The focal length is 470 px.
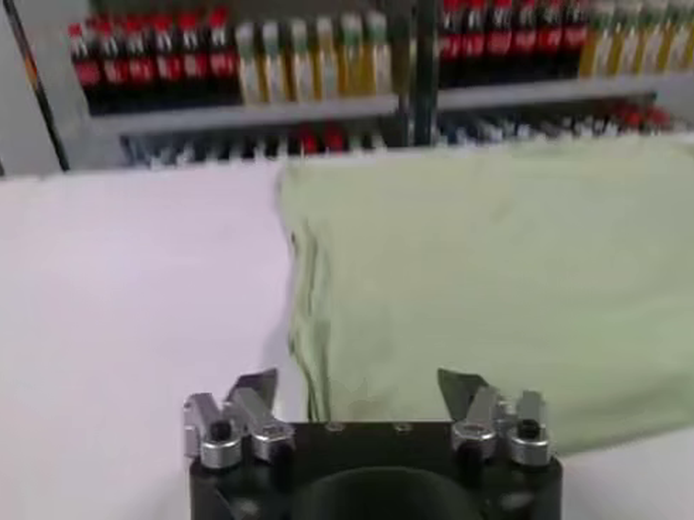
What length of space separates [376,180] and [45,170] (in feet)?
6.562

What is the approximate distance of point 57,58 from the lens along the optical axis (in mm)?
1222

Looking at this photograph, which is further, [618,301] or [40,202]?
[40,202]

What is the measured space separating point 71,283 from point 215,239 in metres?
0.111

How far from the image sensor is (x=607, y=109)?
1395mm

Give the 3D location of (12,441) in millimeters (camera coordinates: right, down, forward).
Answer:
(-173, 94, 231)

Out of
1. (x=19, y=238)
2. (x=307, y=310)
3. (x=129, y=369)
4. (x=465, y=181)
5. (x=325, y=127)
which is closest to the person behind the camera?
(x=129, y=369)

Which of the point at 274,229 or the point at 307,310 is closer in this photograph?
the point at 307,310

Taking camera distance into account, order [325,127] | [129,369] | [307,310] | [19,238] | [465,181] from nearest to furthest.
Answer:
1. [129,369]
2. [307,310]
3. [19,238]
4. [465,181]
5. [325,127]

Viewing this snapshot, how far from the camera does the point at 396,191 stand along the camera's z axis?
45.1 centimetres

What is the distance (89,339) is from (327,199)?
0.771 ft

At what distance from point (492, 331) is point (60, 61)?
1391 millimetres

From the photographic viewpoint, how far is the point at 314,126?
1.356 m

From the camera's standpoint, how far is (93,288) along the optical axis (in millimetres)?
330

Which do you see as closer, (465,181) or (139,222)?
(139,222)

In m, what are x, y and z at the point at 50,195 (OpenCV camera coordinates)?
(-0.299, -0.065, 0.457)

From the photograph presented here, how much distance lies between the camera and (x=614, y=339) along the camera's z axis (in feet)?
0.966

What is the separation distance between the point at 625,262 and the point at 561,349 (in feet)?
0.377

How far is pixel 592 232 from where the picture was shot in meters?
0.388

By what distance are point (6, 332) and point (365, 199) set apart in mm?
299

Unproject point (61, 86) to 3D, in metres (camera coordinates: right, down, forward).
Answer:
(-0.777, -0.470, 1.240)

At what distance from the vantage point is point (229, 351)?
0.920 ft

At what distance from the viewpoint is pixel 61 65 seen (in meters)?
1.229
